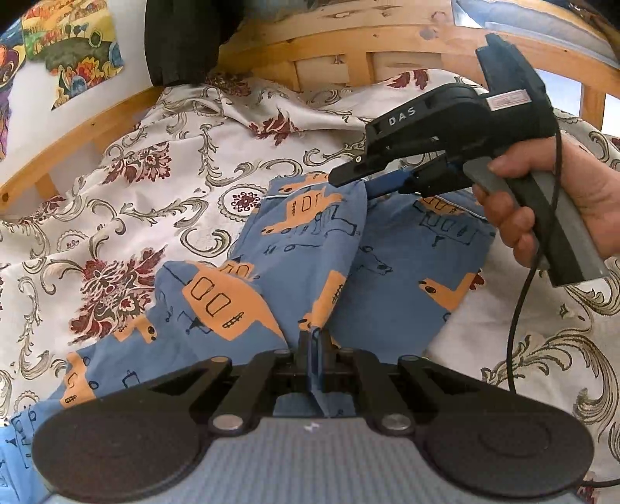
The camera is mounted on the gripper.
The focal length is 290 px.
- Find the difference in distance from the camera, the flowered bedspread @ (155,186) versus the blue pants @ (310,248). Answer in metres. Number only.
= 0.168
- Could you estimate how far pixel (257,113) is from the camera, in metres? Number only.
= 0.455
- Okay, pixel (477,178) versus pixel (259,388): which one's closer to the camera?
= pixel (259,388)
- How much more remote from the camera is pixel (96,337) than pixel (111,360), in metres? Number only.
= 0.043
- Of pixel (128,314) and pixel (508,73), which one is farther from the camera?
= pixel (128,314)
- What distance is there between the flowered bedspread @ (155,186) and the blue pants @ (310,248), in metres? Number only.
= 0.329
